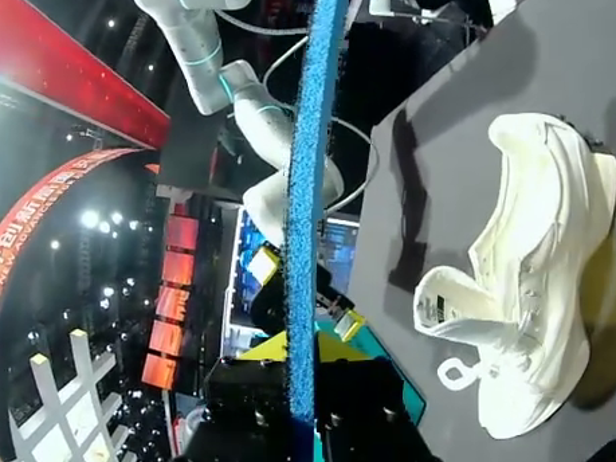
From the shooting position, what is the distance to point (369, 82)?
7.549ft

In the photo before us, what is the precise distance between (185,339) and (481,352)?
630.8 centimetres

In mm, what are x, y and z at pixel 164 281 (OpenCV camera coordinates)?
(-2991, 1045, 5324)

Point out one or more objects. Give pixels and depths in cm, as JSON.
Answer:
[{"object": "insole", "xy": [301, 176], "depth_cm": 6.5}]

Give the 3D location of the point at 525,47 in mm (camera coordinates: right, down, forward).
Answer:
(282, -241, 229)

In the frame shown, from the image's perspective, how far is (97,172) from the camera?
12.102 ft

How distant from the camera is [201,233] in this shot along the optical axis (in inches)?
214.17

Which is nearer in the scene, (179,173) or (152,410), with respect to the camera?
(179,173)

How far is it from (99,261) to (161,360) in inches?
100.56

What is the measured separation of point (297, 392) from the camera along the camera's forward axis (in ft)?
0.219

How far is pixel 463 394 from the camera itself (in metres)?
0.292

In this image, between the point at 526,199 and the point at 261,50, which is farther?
the point at 261,50

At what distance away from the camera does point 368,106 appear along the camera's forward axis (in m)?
2.322

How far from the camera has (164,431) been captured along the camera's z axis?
16.087 feet

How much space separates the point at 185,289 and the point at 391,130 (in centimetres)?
560.4

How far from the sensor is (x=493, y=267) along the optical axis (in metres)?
0.200

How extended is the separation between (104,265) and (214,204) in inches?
99.95

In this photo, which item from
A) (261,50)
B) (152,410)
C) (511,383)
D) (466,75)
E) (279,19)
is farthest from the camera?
(152,410)
